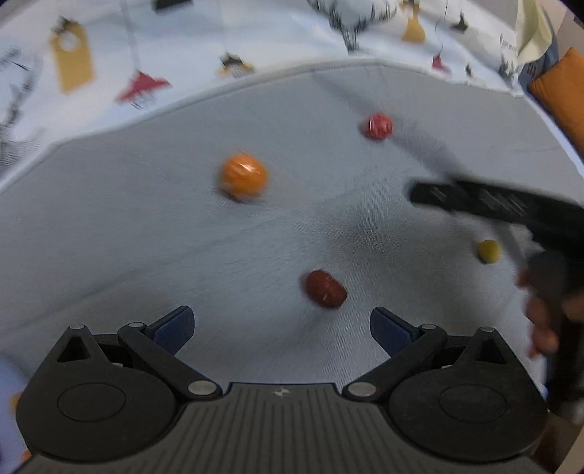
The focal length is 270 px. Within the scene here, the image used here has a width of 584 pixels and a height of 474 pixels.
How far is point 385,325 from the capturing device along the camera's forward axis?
4.59 inches

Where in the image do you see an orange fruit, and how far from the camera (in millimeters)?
[243,178], 215 millimeters

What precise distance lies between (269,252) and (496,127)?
492 millimetres

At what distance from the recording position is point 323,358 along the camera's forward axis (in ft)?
0.59

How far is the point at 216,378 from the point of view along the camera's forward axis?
16.6 centimetres

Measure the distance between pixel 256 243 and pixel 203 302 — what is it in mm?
63

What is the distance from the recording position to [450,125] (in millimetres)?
318

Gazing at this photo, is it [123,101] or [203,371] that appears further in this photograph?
[123,101]

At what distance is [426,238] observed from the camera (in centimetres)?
23.2

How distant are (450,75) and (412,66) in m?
0.13

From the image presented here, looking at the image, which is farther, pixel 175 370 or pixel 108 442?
pixel 175 370

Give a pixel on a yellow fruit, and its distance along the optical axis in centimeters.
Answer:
(488, 251), 22.3 centimeters

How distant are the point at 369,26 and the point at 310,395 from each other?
54.8 cm

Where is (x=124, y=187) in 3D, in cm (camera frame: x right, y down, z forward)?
(-15.6, -5.5, 22.8)

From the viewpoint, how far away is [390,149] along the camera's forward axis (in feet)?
0.92

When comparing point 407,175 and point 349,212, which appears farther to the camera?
point 407,175

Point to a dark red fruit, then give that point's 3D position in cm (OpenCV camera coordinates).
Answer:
(325, 288), at (3.0, 3.3, 19.3)

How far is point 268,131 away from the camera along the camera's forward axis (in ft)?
0.90

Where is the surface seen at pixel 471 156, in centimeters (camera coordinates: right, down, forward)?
(25.3, -11.7, 29.0)

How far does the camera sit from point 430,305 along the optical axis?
0.20 m

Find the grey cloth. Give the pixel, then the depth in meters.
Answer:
(110,236), 0.204 meters
